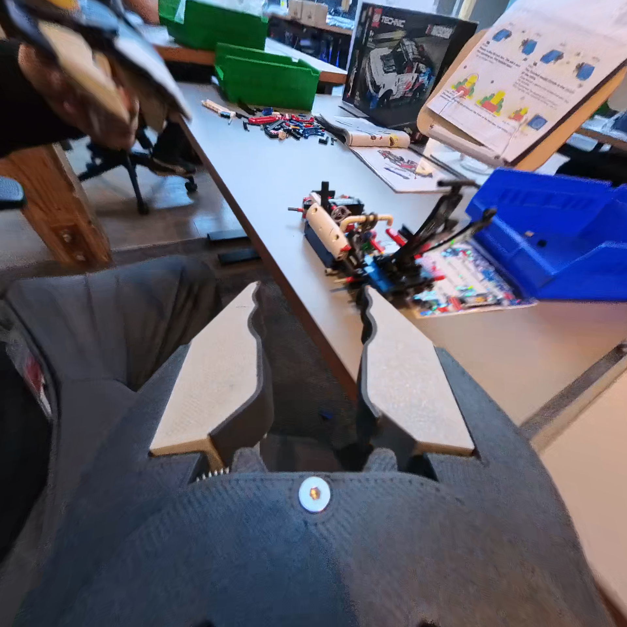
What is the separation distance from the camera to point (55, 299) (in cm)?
36.9

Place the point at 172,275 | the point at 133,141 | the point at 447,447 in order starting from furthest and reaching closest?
the point at 172,275, the point at 133,141, the point at 447,447

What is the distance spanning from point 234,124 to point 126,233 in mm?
1041

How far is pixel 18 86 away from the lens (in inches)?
10.79

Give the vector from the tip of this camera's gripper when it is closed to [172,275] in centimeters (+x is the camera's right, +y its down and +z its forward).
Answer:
(-25.0, -5.3, 31.4)

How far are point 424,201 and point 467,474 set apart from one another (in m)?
0.59

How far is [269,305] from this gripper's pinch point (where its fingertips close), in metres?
1.06

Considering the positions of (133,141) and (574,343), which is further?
(574,343)

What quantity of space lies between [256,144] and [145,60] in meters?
0.39

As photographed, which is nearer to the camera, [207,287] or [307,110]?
[207,287]

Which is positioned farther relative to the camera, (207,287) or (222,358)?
(207,287)

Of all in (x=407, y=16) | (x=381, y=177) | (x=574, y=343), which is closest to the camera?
(x=574, y=343)

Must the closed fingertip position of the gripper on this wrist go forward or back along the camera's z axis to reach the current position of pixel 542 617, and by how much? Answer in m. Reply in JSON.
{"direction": "back", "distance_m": 0.116}

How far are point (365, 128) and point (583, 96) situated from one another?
1.531 ft

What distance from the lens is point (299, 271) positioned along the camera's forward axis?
0.34 m

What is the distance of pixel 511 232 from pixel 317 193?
295 millimetres

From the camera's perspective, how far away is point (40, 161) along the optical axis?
87.9 centimetres

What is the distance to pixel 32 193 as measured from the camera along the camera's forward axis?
92.7 centimetres

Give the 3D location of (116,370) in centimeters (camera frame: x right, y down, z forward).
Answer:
(-26.1, 7.6, 34.9)

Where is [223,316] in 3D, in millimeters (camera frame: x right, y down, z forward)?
(-37, 1, 107)

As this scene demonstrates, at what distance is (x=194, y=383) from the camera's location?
0.254 feet

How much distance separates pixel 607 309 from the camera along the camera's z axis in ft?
1.28

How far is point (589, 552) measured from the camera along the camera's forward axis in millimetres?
120

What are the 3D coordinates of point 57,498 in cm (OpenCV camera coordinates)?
(-21.9, 15.8, 22.5)

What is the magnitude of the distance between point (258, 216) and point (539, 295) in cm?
42.9

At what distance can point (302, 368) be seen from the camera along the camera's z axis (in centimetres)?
102.0

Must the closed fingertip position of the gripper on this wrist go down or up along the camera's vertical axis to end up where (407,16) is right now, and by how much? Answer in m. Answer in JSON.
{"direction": "up", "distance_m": 0.827}
